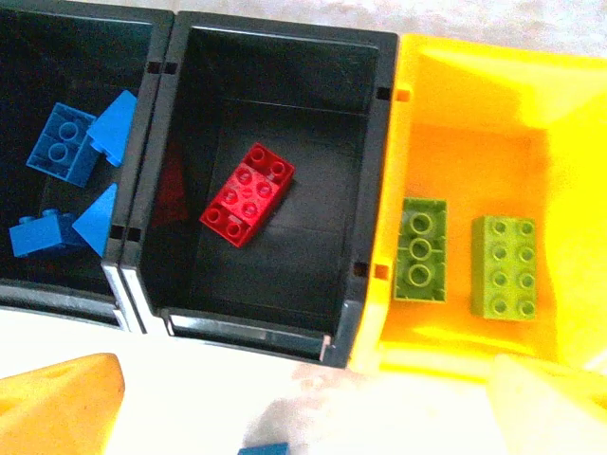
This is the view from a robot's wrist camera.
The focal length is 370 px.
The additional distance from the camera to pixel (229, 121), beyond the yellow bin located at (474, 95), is 2.1 inches.
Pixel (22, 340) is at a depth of 10.1 inches.
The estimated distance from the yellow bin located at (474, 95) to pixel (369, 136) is 3.2 inches.
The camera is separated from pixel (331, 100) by 9.9 inches.
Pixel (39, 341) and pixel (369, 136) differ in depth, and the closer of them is pixel (369, 136).
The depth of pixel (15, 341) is 10.1 inches.
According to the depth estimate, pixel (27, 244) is 9.1 inches from the camera.
